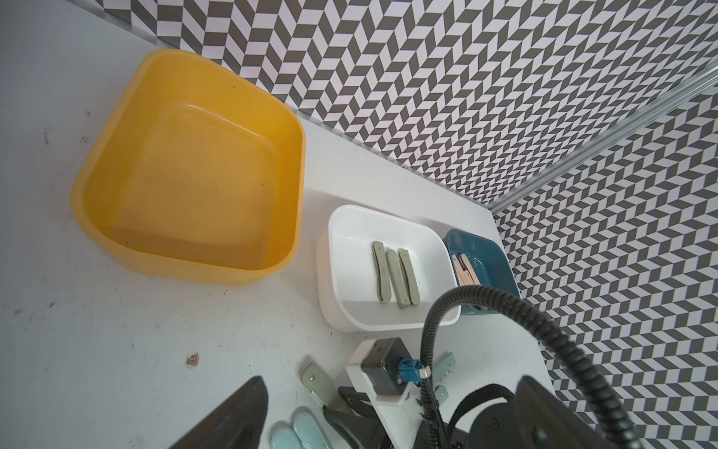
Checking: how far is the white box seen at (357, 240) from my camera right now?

Approximately 437 mm

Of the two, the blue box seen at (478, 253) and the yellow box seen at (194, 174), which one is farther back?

The blue box

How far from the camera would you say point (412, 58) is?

Approximately 449 mm

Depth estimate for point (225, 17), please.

Approximately 352 mm

